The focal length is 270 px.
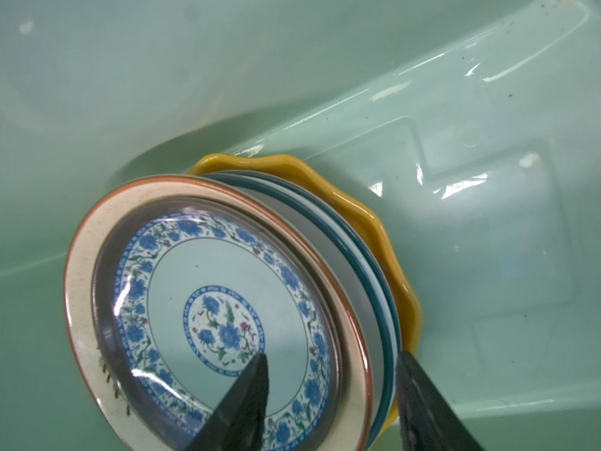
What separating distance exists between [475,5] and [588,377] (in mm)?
194

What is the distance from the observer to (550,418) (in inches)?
5.48

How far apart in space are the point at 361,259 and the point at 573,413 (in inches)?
5.95

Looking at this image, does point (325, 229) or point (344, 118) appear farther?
point (344, 118)

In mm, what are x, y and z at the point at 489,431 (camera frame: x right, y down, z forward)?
(115, 117, 152)

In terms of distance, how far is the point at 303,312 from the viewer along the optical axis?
0.432ft

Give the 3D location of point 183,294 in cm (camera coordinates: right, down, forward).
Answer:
(-6.6, 3.7, 16.2)

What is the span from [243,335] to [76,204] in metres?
0.116

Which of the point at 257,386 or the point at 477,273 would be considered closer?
the point at 257,386

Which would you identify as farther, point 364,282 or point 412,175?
point 412,175

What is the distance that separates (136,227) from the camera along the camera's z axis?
148mm

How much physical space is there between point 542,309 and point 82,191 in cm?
25.6

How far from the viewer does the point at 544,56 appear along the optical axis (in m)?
0.110

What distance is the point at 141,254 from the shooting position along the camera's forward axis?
0.519ft

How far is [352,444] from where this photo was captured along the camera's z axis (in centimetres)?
12.0

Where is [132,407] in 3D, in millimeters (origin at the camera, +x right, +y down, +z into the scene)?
(-103, 106, 182)

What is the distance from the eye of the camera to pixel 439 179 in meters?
0.138

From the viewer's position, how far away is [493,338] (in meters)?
0.145

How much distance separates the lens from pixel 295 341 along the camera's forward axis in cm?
13.9

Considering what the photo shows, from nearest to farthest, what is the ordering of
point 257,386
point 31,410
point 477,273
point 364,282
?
point 257,386
point 364,282
point 477,273
point 31,410

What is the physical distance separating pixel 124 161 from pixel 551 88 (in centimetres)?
21.2

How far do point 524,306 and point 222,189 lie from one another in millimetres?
168

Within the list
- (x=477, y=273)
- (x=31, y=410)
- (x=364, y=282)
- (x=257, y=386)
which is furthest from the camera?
(x=31, y=410)
